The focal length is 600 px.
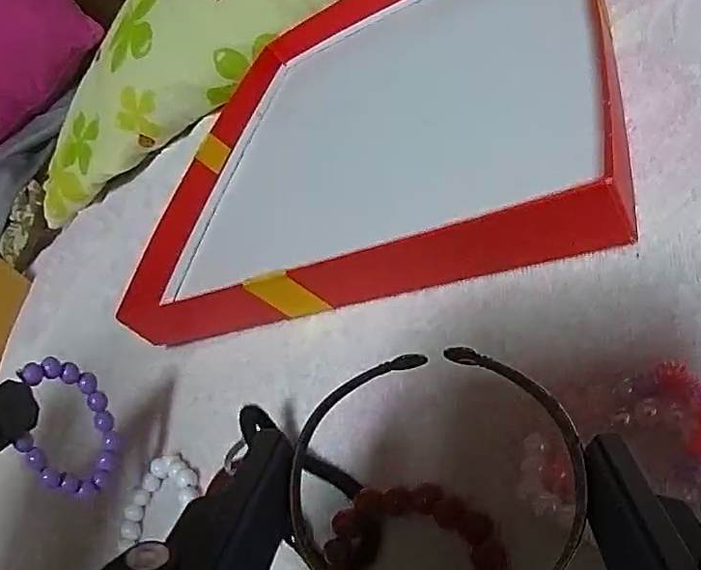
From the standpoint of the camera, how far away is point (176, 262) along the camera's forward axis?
351 mm

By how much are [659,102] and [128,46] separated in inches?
20.24

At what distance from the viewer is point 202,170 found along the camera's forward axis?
15.08 inches

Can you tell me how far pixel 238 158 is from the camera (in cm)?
40.6

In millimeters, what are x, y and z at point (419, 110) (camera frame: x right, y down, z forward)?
(34, -88, 291)

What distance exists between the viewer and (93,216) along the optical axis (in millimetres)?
621

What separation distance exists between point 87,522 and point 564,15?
1.214 ft

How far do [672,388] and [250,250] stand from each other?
0.230 metres

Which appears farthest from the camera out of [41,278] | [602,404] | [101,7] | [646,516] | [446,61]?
[101,7]

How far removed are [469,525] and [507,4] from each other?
28.0cm

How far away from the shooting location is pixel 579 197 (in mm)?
167

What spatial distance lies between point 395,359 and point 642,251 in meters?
0.093

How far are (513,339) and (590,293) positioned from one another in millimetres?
29

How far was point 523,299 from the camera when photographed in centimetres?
19.2

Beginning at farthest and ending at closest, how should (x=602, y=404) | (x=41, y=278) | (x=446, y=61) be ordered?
1. (x=41, y=278)
2. (x=446, y=61)
3. (x=602, y=404)

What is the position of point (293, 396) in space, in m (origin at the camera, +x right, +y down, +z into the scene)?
(-0.024, 0.045, 0.235)

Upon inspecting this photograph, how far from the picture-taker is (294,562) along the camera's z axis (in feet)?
0.623

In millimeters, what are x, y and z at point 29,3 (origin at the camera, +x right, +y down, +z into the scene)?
(-524, -436, 765)

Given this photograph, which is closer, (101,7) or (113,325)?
(113,325)

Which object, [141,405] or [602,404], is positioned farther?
[141,405]

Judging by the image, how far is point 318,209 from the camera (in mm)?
296

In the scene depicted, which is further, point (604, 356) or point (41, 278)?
point (41, 278)

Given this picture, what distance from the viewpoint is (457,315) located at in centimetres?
20.6
